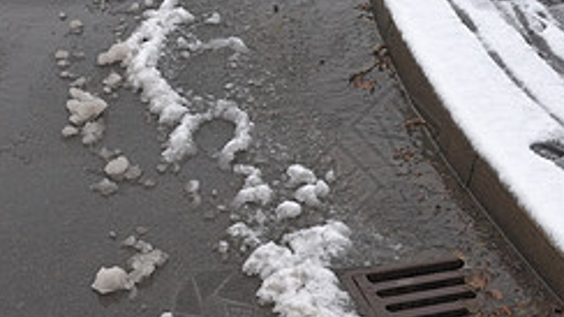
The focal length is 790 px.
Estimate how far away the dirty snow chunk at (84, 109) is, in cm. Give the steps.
Opposite edges: (65, 106), (107, 106)
Physical size ≈ 23.9 cm
Size in pixels = 107 - 65 = 42 px
Depth = focal length · physical size / size in pixels = 790 · 23.9 / 42 = 449.5 cm
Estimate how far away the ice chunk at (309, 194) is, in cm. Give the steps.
Opposite edges: (293, 192), (328, 192)
Physical size ≈ 17.6 cm
Size in pixels = 328 - 293 = 35 px
Depth = focal length · physical size / size in pixels = 790 · 17.6 / 35 = 397.3 cm
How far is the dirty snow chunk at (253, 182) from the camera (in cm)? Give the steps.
Opposite edges: (246, 164), (246, 205)
Physical size ≈ 20.6 cm
Size in pixels = 205 - 164 = 41 px
Depth = focal length · physical size / size in pixels = 790 · 20.6 / 41 = 396.9 cm
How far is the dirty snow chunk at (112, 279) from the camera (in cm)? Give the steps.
Opposite edges: (91, 284), (133, 284)
Physical size ≈ 18.7 cm
Size in pixels = 133 - 91 = 42 px
Depth = focal length · physical size / size in pixels = 790 · 18.7 / 42 = 351.7 cm
